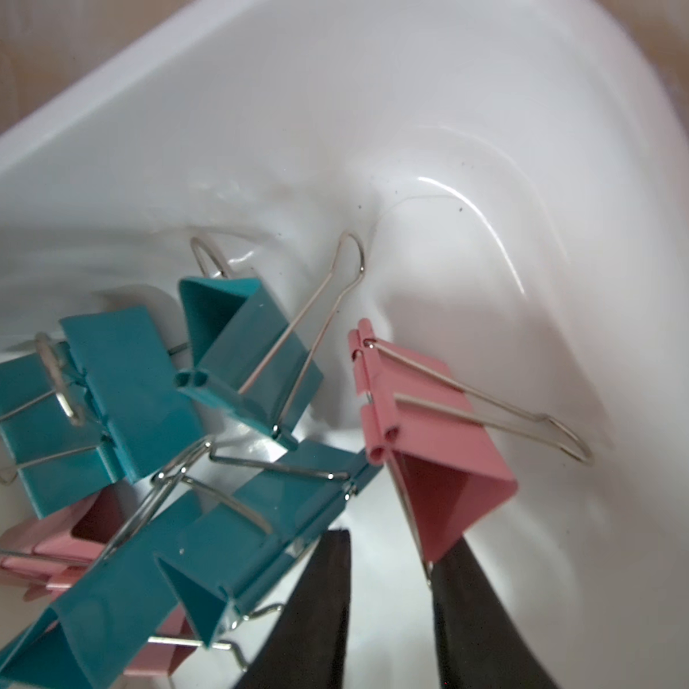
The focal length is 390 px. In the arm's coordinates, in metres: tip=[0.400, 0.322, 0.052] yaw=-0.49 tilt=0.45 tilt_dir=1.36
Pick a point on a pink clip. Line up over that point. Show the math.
Pink clip: pixel (468, 484)
Going straight down, the gripper lands at: (401, 497)
Error right in the picture ≈ 0.019 m
Error up in the picture ≈ 0.020 m
Picture right, in the arm's axes = (cos(yaw), sin(yaw)) = (cos(-0.49), sin(-0.49)) = (0.882, -0.471)
Picture up, in the arm's axes = (-sin(yaw), cos(yaw)) = (0.471, 0.882)
Move = error right · picture right + error up · picture up = 0.019 · (0.882, -0.471) + 0.020 · (0.471, 0.882) = (0.026, 0.009) m
Target = tip + move = (0.400, 0.322) + (0.026, 0.009) = (0.426, 0.331) m
Distance to move = √(0.026² + 0.009²) = 0.028 m
Lined up before moving (within 0.02 m)? 0.028 ≥ 0.02, so no
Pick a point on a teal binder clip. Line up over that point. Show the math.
Teal binder clip: pixel (254, 374)
Going straight down, the gripper lands at: (401, 497)
Error right in the picture ≈ -0.032 m
Error up in the picture ≈ 0.042 m
Picture right, in the arm's axes = (cos(yaw), sin(yaw)) = (cos(-0.49), sin(-0.49)) = (0.882, -0.471)
Picture up, in the arm's axes = (-sin(yaw), cos(yaw)) = (0.471, 0.882)
Move = error right · picture right + error up · picture up = -0.032 · (0.882, -0.471) + 0.042 · (0.471, 0.882) = (-0.008, 0.052) m
Target = tip + move = (0.400, 0.322) + (-0.008, 0.052) = (0.392, 0.374) m
Distance to move = √((-0.008)² + 0.052²) = 0.053 m
Lined up before moving (within 0.02 m)? 0.053 ≥ 0.02, so no
